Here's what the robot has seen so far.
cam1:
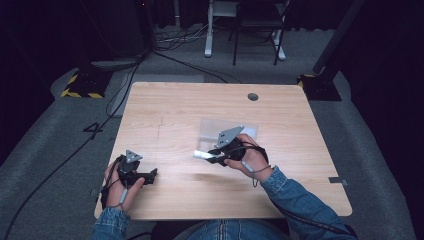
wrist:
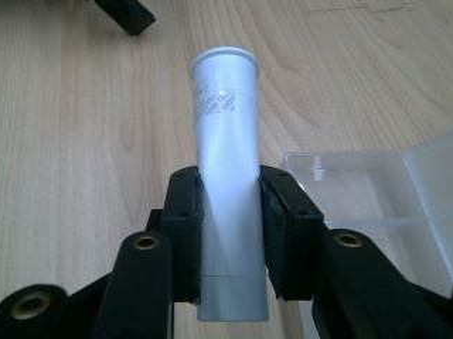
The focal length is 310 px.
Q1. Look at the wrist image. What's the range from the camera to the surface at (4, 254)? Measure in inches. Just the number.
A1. 6

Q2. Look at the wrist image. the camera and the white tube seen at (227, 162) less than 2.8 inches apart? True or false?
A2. False.

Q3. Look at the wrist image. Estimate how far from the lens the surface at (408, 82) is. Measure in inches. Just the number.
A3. 10

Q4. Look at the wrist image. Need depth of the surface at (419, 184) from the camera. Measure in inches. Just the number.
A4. 8

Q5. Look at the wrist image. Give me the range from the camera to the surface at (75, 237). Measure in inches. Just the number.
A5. 6

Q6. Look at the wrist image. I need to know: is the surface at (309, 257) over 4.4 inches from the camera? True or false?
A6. False.

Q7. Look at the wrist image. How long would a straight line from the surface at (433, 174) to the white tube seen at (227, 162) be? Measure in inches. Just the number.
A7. 6

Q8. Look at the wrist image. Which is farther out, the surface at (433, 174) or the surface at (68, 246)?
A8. surface at (433, 174)

